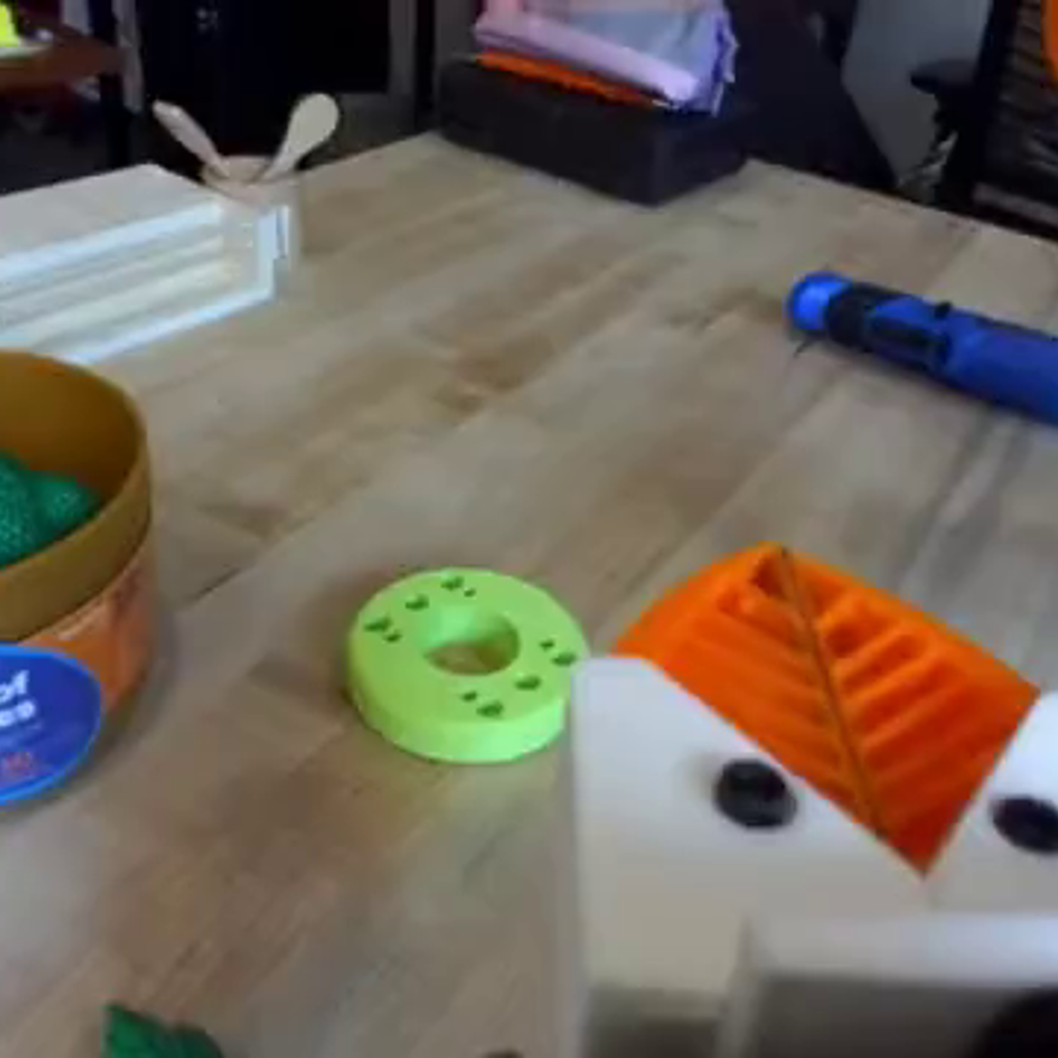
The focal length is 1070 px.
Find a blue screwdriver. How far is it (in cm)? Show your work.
Pixel: (965, 348)
Edge pixels: (956, 392), (979, 313)
Size in pixels = sqrt((979 - 956)^2 + (392 - 313)^2) = 82 px
Real size: about 4.7 cm
Distance = focal length * real size / size in pixels = 1070 * 4.7 / 82 = 61.3 cm
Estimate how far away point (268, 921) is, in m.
0.318
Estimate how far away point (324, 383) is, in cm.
59.1
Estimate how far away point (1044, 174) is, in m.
1.639
